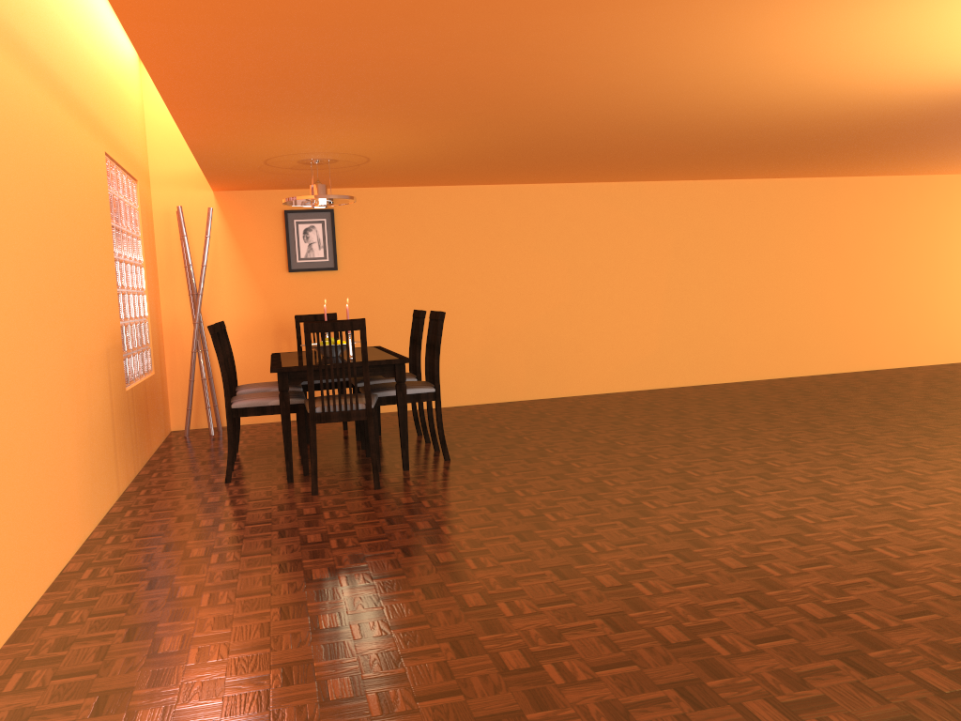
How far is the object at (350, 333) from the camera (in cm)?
442.3
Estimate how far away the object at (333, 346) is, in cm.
466.7
